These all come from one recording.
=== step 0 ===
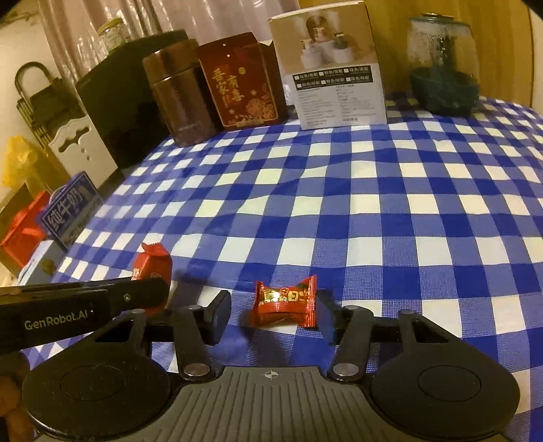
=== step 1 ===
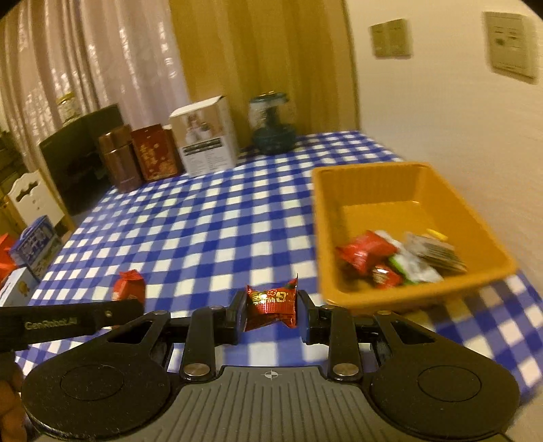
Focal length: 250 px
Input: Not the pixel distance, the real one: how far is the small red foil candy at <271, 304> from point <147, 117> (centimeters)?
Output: ~171.8cm
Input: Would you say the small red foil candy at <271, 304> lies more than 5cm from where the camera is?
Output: Yes.
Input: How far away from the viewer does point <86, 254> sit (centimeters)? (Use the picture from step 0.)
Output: It's about 28.5cm away.
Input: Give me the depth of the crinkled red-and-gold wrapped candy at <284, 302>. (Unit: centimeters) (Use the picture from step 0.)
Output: Depth: 15.3cm.
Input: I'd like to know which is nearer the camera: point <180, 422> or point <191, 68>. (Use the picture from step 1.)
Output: Closer: point <180, 422>
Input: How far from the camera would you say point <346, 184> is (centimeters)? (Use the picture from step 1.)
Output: It's roughly 40.2cm from the lens.
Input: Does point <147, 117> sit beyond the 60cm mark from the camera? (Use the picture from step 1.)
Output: Yes.
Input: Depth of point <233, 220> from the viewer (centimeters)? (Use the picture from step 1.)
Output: Close to 45.1cm.
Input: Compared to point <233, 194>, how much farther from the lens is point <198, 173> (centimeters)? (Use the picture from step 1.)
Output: I'd say 13.0cm.
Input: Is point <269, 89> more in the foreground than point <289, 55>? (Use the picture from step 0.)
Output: No.
